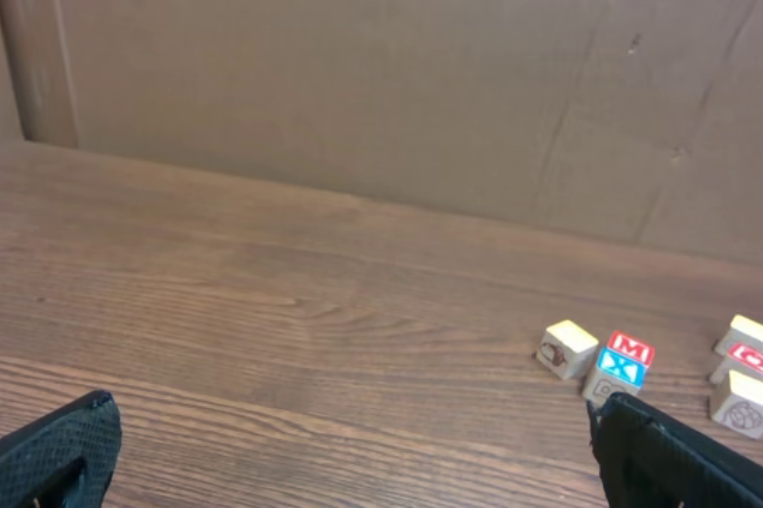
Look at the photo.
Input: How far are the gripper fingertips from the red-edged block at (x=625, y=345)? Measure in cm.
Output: 33.9
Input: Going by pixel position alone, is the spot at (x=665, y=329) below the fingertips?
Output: no
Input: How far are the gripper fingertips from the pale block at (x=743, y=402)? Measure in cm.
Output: 36.8
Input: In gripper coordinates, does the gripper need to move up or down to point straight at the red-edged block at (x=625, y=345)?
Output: down
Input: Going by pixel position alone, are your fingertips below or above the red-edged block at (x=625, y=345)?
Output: below
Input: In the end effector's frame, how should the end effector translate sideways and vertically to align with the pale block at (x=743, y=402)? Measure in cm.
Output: right 27.9 and down 16.5
